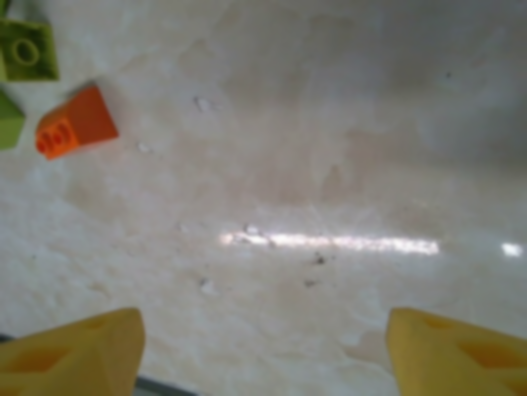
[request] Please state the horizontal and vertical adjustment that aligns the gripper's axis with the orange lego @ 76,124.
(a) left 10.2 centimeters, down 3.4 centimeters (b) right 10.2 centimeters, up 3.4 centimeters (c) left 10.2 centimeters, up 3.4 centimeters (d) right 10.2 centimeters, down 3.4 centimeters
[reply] (c) left 10.2 centimeters, up 3.4 centimeters
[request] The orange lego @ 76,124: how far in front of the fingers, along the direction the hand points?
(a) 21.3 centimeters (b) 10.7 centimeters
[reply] (b) 10.7 centimeters
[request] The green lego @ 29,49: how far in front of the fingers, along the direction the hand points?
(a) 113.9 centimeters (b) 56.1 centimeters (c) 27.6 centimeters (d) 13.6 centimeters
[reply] (d) 13.6 centimeters
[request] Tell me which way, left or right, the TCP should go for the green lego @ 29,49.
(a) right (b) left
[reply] (b) left
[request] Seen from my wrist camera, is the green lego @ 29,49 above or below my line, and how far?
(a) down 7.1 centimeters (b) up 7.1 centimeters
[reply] (b) up 7.1 centimeters
